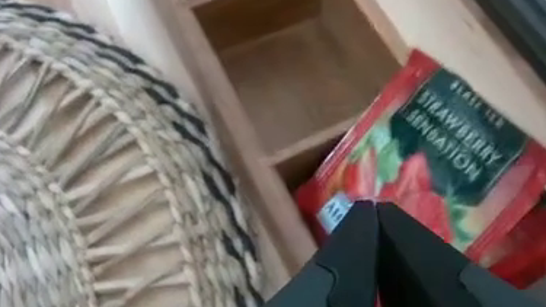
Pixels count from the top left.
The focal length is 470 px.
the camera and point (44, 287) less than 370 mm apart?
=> yes
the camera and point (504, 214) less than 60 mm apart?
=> no
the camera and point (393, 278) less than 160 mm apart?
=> yes
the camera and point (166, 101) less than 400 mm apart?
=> yes
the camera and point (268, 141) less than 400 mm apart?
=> yes
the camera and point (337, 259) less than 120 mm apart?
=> yes
